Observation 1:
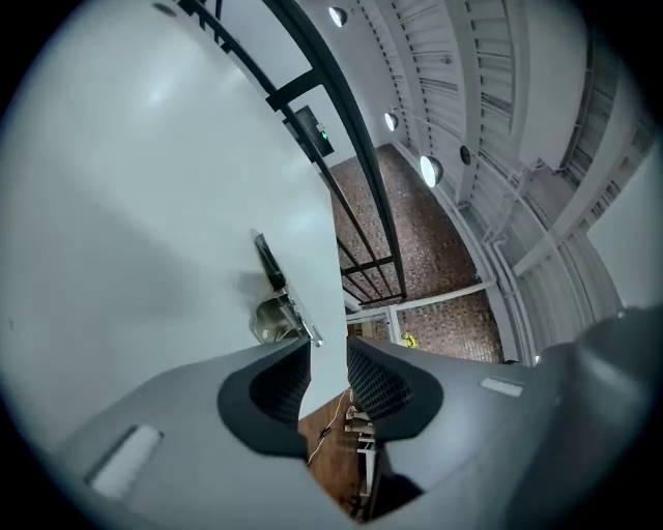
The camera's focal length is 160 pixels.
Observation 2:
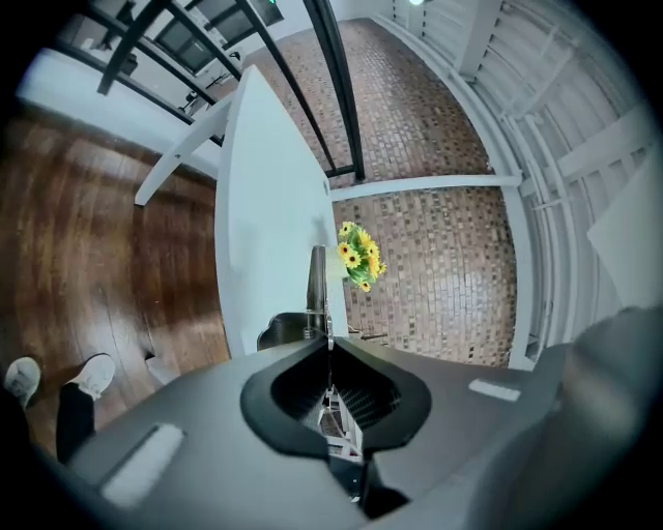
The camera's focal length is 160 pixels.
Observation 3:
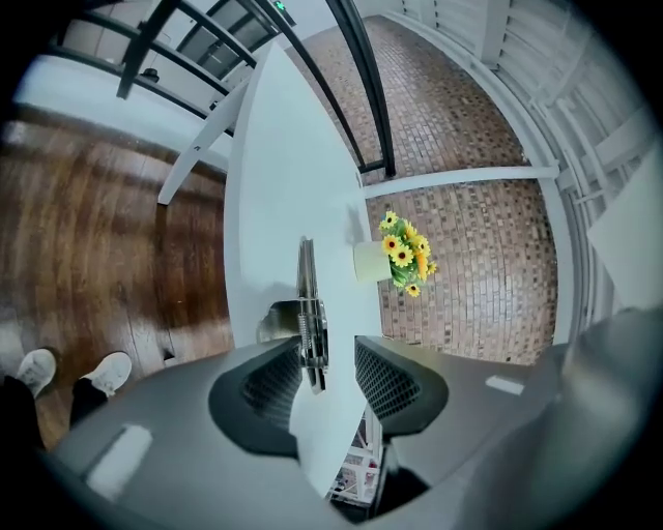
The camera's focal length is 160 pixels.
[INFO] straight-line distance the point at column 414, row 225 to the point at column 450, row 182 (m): 0.42
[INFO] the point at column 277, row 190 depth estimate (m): 0.14
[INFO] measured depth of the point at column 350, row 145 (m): 1.32
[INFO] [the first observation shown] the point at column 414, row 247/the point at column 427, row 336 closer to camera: point at column 427, row 336
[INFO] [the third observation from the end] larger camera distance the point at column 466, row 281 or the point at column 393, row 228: point at column 466, row 281
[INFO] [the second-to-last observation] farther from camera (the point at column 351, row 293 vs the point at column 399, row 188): point at column 351, row 293
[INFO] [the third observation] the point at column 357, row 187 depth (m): 0.53
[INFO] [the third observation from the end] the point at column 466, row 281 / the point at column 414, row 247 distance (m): 1.14
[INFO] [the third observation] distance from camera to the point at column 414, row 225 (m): 1.12
